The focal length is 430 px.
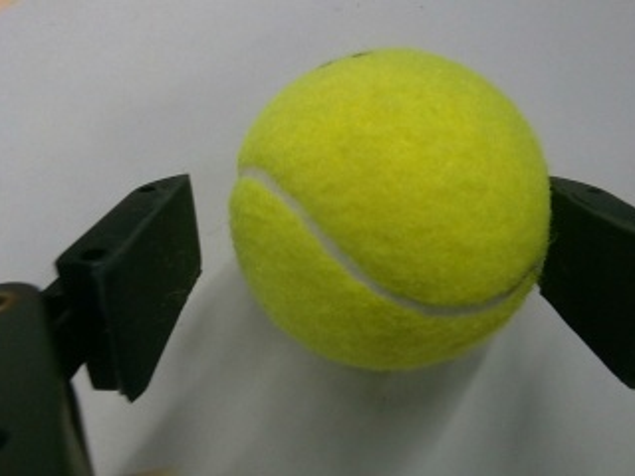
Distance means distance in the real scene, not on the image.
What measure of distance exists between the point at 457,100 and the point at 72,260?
0.216ft

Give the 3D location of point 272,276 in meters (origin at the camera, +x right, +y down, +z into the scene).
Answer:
(-0.008, 0.007, 0.076)

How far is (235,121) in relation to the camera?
0.146m

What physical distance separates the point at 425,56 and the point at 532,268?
0.041 metres

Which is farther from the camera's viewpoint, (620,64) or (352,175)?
(620,64)

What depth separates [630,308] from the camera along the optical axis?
0.238ft

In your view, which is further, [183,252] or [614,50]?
[614,50]

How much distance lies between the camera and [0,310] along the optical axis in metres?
0.067

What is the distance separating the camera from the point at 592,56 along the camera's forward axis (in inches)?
6.68

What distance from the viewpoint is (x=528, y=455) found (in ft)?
0.341

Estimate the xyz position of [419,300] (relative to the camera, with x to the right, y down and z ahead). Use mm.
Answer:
(16, 10, 67)

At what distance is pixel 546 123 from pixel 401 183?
11.9 cm

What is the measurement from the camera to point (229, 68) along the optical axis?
15.7cm

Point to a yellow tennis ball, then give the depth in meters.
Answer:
[391, 209], 0.063 meters

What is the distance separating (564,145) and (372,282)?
0.394 feet

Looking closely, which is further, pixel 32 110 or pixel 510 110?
pixel 32 110

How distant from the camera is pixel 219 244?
0.126 metres

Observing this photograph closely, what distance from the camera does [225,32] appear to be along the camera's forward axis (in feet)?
0.542
